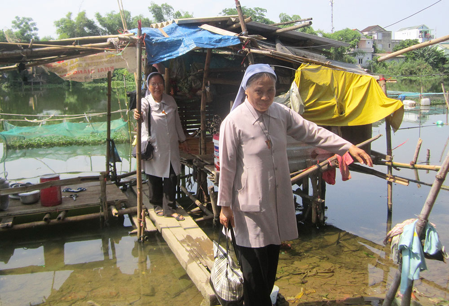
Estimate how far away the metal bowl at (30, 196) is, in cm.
569.9
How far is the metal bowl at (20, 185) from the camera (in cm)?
603.7
